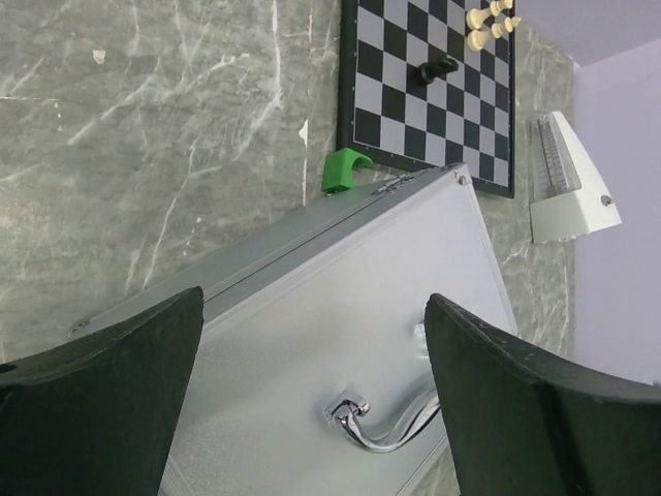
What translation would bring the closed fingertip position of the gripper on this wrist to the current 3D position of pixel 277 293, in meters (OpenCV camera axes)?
(-0.018, 0.002, 0.039)

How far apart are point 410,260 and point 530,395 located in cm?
17.3

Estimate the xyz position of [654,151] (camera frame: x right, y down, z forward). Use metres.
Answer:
(0.559, -0.171, 0.688)

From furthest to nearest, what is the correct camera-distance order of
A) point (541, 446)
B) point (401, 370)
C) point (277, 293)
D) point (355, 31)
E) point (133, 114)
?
point (355, 31) > point (133, 114) > point (401, 370) > point (277, 293) > point (541, 446)

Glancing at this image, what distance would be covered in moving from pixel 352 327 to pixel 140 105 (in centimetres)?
23.3

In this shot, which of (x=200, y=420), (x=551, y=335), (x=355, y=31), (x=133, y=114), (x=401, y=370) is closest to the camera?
(x=200, y=420)

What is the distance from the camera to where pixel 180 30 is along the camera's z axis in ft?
1.06

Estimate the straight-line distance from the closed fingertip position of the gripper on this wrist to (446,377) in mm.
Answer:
54

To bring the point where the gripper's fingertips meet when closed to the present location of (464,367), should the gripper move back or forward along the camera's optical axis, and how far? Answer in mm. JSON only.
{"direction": "back", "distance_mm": 44}

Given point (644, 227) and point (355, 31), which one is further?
point (644, 227)

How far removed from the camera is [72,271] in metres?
0.28

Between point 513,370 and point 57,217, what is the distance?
0.29 metres

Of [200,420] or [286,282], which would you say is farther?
[286,282]

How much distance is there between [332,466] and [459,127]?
429 mm

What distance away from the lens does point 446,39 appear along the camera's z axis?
0.49 metres

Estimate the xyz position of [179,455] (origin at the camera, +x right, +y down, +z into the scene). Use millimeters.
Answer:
(-59, 81, 159)

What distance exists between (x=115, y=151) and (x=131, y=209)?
0.141 ft

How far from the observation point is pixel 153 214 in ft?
1.01

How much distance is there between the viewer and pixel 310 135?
395mm

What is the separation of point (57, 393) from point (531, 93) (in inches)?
29.86

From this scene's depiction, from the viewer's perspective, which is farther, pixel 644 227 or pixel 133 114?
pixel 644 227

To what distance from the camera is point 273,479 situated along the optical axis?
7.19 inches

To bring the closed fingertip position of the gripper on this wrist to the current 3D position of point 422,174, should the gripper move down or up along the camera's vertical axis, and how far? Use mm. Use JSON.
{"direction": "up", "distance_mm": 71}

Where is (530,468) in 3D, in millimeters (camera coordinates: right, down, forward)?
(36, 39, 72)

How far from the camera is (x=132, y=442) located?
3.84 inches

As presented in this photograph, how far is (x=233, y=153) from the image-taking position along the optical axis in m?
0.35

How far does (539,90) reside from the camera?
0.68 m
